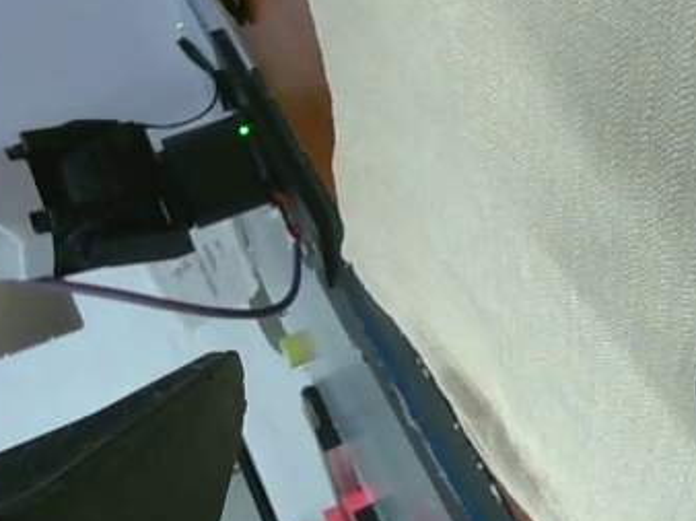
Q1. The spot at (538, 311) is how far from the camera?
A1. The depth is 21.2 cm.

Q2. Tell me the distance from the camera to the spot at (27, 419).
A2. Maybe 265.5 cm.

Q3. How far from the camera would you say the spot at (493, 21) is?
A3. Roughly 17.4 cm.

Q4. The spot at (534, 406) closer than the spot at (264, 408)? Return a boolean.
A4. True

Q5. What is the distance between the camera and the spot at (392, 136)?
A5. About 27.5 cm.

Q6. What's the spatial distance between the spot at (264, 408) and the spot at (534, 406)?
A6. Just about 249.4 cm.

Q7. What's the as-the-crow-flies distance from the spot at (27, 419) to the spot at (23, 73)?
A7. I get 209.4 cm.

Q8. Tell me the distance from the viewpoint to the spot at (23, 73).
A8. Estimated at 78.6 cm.

